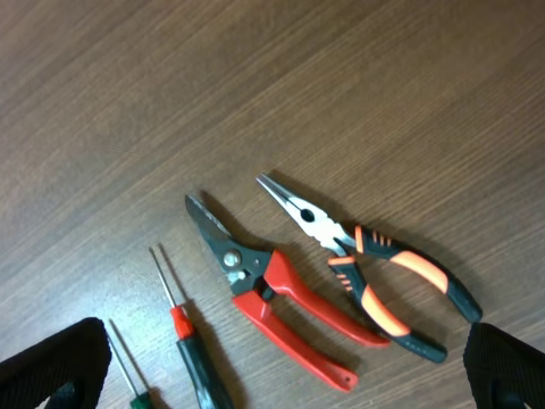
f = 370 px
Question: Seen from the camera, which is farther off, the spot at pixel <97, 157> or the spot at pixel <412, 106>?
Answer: the spot at pixel <97, 157>

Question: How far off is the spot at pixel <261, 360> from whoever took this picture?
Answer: 26.6 centimeters

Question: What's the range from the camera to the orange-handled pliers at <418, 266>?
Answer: 22.1 centimeters

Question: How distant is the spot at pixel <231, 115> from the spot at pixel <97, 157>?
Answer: 12.4 centimeters

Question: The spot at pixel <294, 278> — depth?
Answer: 24.6 centimeters

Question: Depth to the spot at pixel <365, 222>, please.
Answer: 24.8 centimeters

